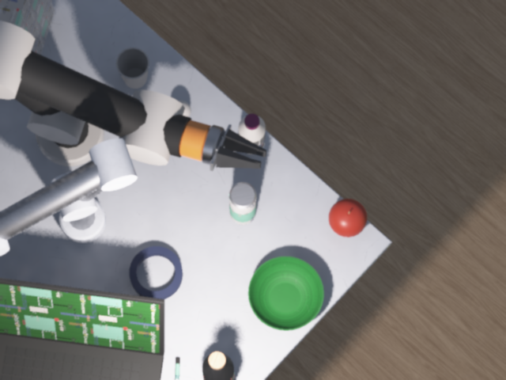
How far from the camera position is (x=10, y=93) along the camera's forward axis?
3081 millimetres

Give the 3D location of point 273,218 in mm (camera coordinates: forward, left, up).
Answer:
(3411, -42, -57)

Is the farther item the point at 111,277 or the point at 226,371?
the point at 111,277

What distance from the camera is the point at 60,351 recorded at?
3.327 meters

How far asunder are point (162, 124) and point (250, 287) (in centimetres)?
36.9

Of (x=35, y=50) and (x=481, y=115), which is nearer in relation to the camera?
(x=35, y=50)

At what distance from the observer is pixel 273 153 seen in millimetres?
3447

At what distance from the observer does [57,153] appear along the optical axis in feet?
11.182

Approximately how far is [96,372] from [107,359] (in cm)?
3.2

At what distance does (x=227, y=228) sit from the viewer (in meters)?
3.406

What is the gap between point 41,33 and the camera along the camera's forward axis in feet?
11.325

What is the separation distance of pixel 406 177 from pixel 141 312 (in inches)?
54.61

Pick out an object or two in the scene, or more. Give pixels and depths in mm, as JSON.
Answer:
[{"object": "can", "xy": [243, 203], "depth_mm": 3281}, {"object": "bottle", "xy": [253, 129], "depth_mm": 3320}]

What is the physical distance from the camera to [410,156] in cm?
442.5

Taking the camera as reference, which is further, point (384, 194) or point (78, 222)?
point (384, 194)

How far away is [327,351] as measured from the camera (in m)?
4.290

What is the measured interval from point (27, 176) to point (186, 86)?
0.371 meters

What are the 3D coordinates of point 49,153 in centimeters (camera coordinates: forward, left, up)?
(340.8, 40.5, 7.2)
